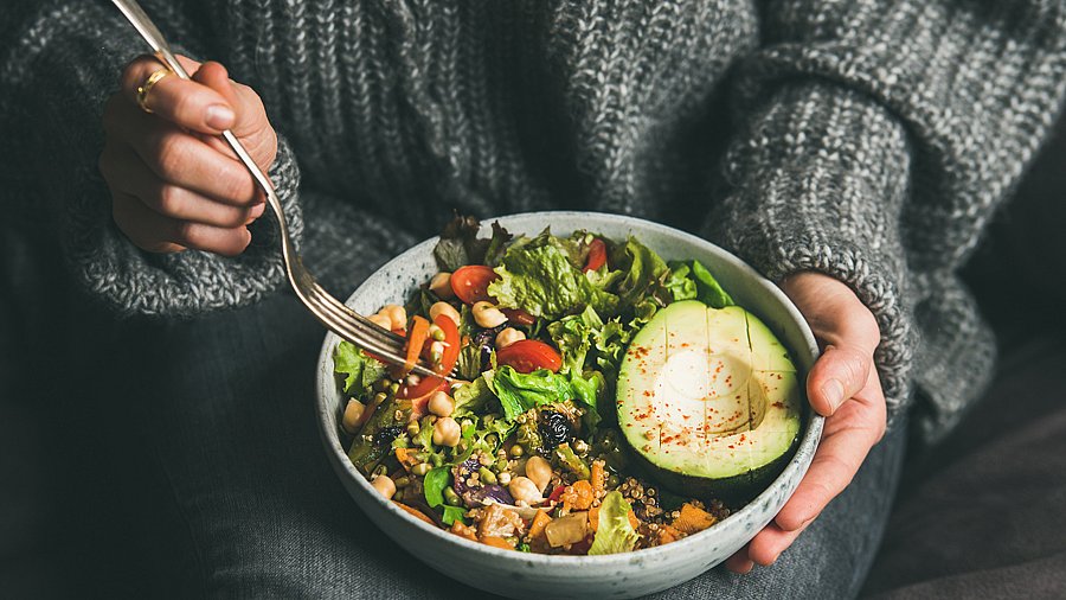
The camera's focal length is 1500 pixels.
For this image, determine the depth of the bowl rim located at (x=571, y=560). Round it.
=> About 21 inches.
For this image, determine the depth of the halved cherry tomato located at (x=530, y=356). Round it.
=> About 24 inches.
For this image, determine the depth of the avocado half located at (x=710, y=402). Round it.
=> About 24 inches.
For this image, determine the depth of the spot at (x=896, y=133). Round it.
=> About 28 inches.
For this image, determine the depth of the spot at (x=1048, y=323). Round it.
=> About 33 inches.
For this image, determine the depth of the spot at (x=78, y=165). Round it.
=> About 26 inches.
